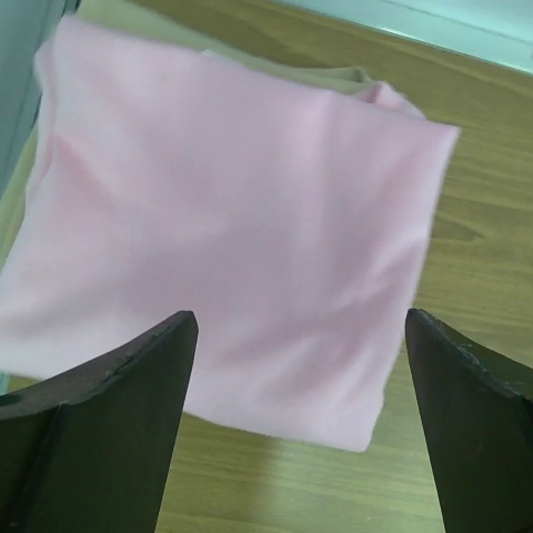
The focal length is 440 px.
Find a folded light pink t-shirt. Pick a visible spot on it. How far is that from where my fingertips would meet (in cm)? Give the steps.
Where the fingertips would meet: at (299, 321), depth ≈ 14.9 cm
Folded light pink t-shirt: at (223, 221), depth ≈ 24.7 cm
Ahead = object depth − fingertip depth = 24.7 − 14.9 = 9.8 cm
Right of the fingertips ≈ -4.4 cm
Down from the fingertips ≈ -4.5 cm
Straight-line distance = √(ahead² + right² + down²) = √(9.8² + (-4.4)² + (-4.5)²) = 11.6 cm
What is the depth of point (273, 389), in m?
0.22
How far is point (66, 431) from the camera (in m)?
0.07
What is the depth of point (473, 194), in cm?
29.8
